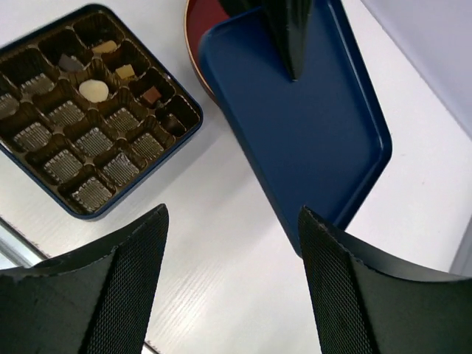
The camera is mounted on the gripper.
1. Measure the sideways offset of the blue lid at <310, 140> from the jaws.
right by 62 millimeters
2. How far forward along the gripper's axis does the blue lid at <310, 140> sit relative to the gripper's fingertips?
92 millimeters
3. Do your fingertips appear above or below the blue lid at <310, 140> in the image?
below
